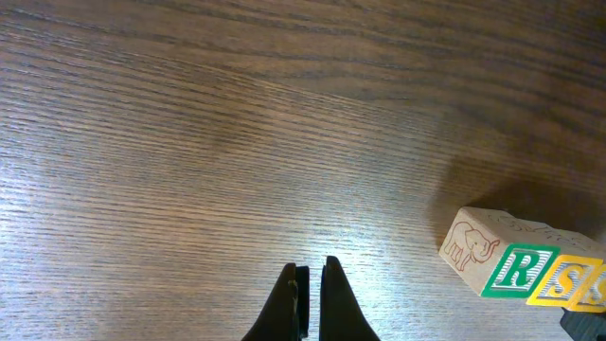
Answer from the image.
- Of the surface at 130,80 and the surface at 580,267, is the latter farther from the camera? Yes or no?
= yes
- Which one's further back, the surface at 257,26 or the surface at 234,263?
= surface at 234,263
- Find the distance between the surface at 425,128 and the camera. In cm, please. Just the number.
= 13.1
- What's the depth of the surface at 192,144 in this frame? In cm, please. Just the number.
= 11.3
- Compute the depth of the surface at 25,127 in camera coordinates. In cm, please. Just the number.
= 10.0
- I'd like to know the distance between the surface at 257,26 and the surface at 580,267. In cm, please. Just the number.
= 17.5
